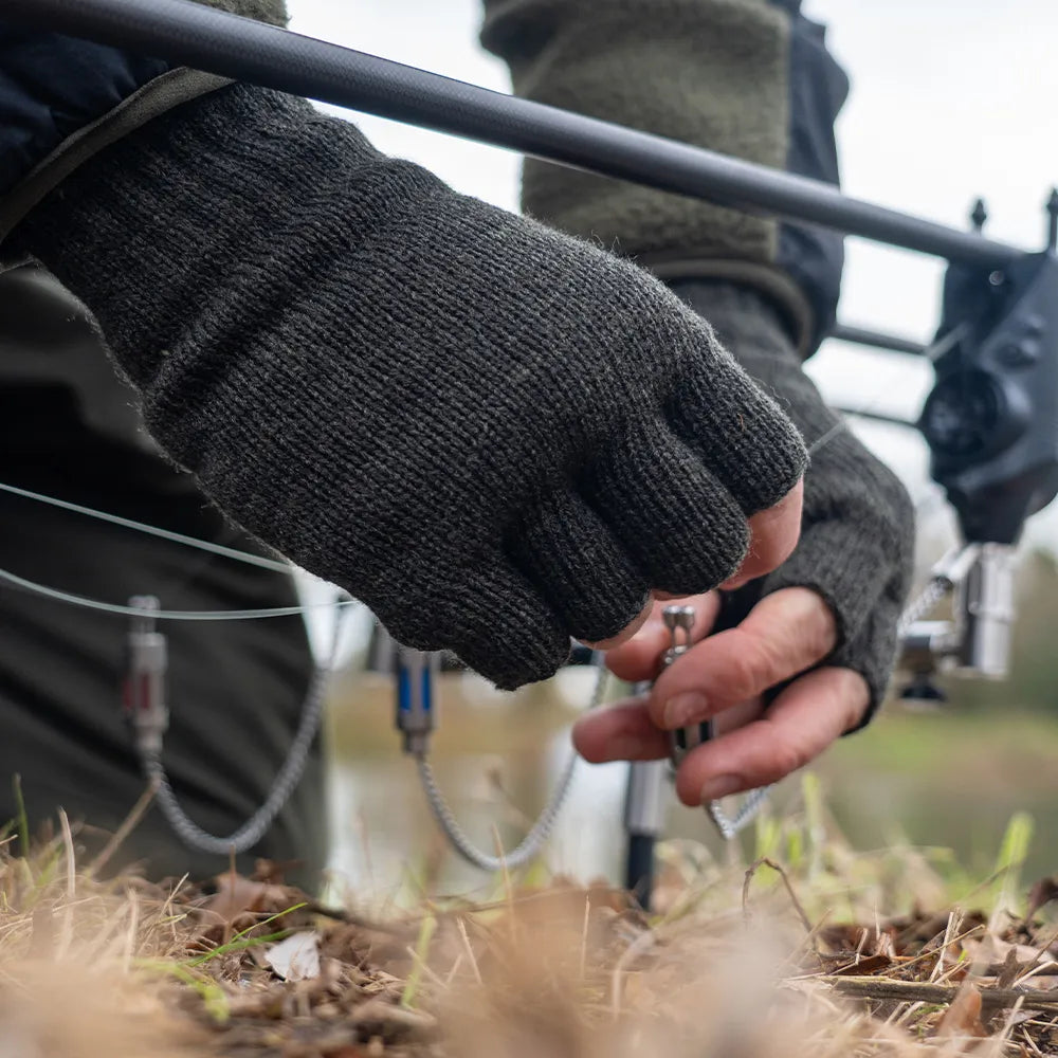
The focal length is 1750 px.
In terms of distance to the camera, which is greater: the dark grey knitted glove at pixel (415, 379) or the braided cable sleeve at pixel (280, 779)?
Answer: braided cable sleeve
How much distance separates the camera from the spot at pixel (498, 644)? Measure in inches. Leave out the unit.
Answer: 16.0
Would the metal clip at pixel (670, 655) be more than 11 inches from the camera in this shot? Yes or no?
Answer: Yes.
